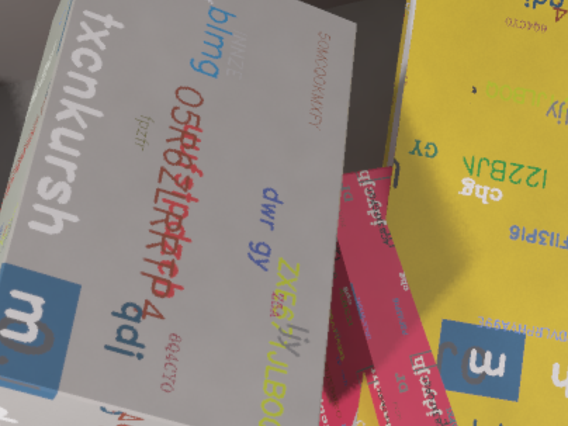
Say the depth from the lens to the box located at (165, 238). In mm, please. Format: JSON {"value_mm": 355}
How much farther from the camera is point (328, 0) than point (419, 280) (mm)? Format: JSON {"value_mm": 134}
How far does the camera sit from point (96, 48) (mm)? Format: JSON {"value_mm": 379}
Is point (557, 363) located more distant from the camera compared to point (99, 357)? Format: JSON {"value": true}
